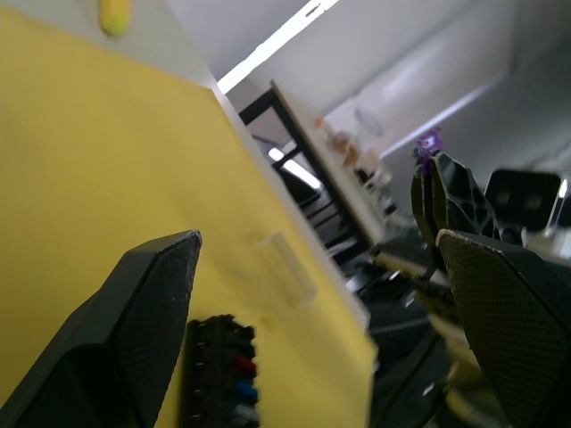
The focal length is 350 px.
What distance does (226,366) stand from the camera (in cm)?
21.8

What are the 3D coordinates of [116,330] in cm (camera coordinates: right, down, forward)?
(-2.7, 1.9, 5.7)

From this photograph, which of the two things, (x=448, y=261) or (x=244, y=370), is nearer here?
(x=448, y=261)

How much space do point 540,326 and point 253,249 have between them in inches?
14.63

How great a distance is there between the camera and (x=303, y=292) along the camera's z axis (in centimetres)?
42.4

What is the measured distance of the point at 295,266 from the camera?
445 mm

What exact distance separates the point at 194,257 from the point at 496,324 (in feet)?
0.250

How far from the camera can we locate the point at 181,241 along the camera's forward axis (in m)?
0.088

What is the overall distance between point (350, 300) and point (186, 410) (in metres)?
0.499

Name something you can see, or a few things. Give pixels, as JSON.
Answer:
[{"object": "clear cover", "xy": [287, 271]}]

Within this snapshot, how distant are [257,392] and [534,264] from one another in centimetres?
19.2

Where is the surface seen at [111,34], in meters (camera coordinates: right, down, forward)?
(-0.226, -0.234, 0.454)

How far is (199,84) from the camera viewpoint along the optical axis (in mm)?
669

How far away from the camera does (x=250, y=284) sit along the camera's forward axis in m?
0.365

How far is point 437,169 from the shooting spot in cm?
14.4

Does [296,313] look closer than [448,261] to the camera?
No

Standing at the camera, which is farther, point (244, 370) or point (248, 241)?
point (248, 241)

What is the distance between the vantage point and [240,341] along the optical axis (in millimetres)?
241
